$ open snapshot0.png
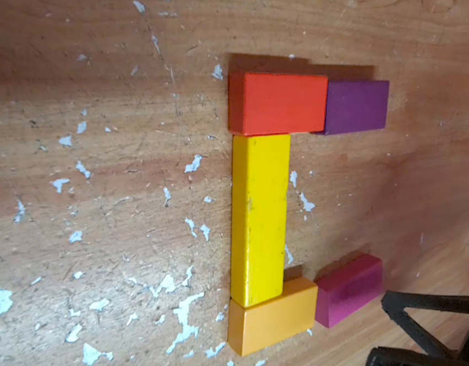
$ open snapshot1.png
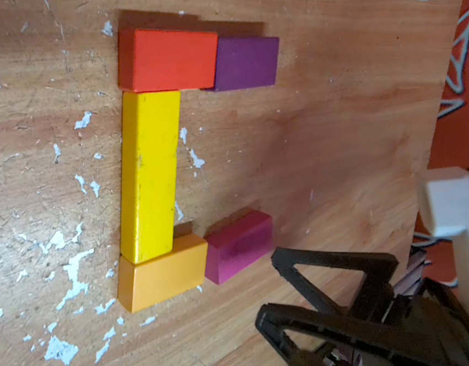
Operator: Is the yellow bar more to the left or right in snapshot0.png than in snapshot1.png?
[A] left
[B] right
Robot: [B] right
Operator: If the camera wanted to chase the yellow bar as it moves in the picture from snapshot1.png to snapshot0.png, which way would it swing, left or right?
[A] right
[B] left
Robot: [A] right
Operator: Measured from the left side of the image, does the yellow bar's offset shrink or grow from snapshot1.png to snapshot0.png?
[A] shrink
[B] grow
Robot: [B] grow
